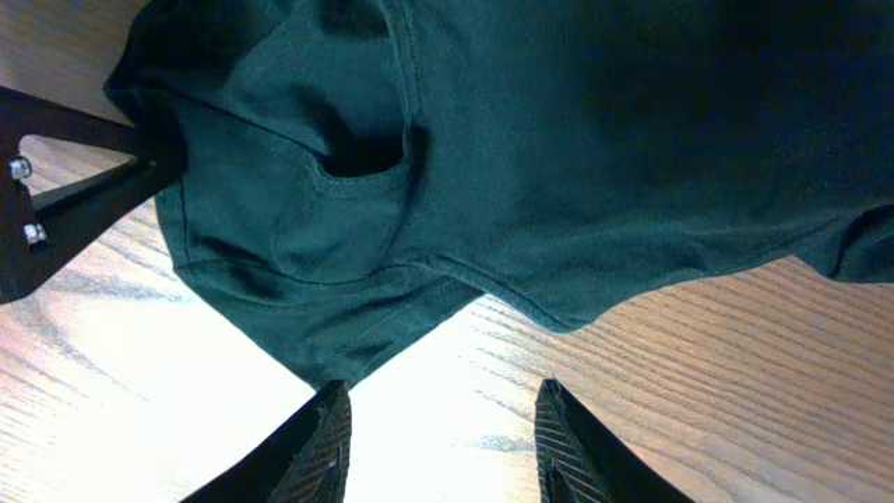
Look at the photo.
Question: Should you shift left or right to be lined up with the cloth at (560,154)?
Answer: Right.

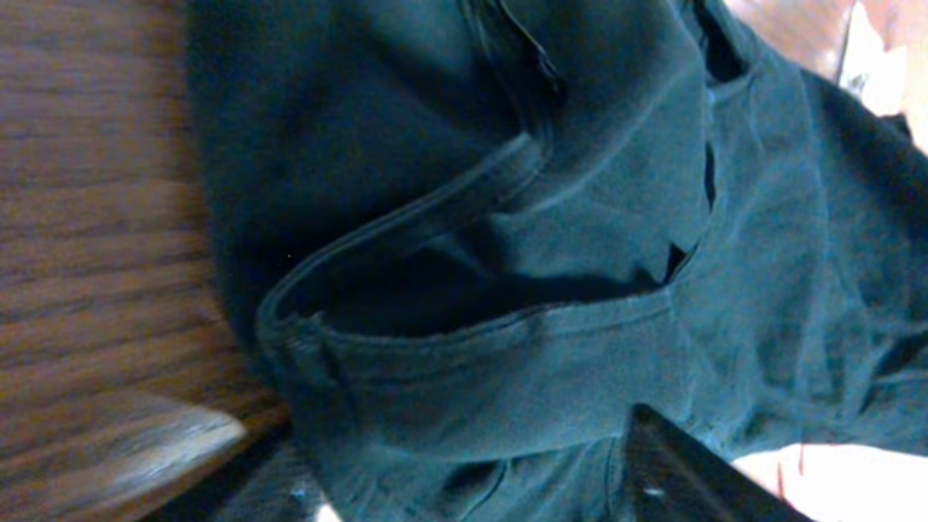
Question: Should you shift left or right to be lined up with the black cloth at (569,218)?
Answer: Right.

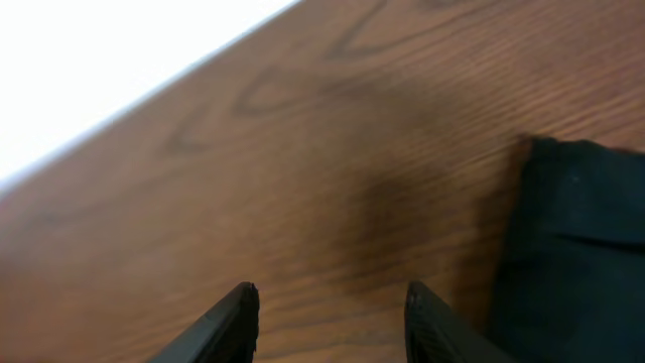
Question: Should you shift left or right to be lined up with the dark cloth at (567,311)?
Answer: Right.

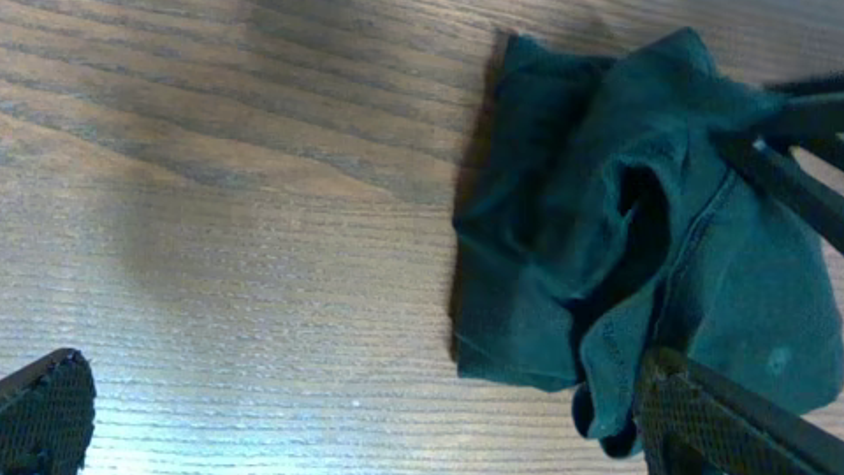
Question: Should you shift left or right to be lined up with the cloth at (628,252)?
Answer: Right.

